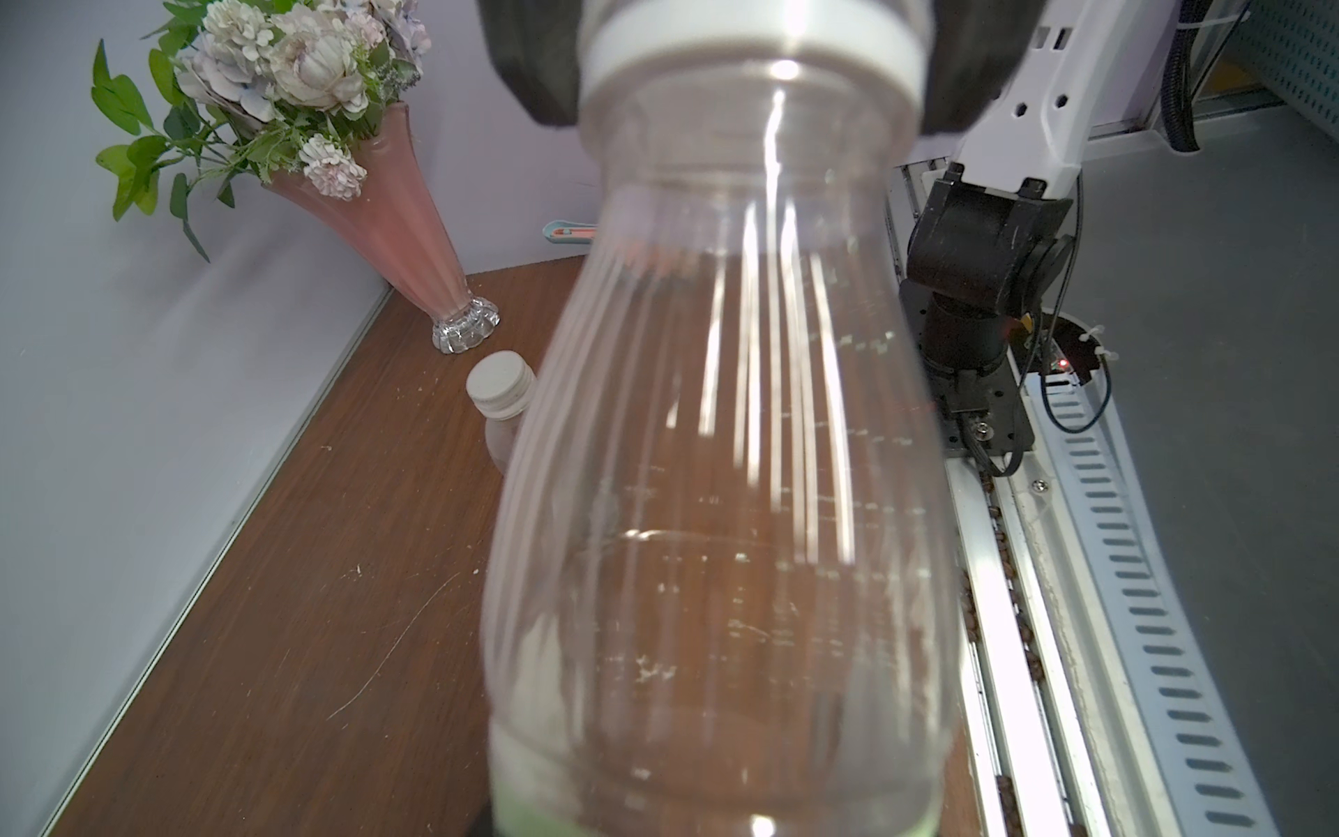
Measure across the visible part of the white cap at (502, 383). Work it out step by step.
Physical size ≈ 3.9 cm
Endpoints: (476, 406), (527, 364)
Apparent size = √((527 − 476)² + (406 − 364)²) = 66 px
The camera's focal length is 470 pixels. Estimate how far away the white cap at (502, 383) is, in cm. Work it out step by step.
Depth = focal length × physical size / apparent size = 470 × 3.9 / 66 = 27.8 cm
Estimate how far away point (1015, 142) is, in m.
0.281
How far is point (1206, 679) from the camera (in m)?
0.267
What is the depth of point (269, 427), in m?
0.576
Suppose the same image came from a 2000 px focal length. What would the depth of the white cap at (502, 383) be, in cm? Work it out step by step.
Depth = focal length × physical size / apparent size = 2000 × 3.9 / 66 = 118.2 cm
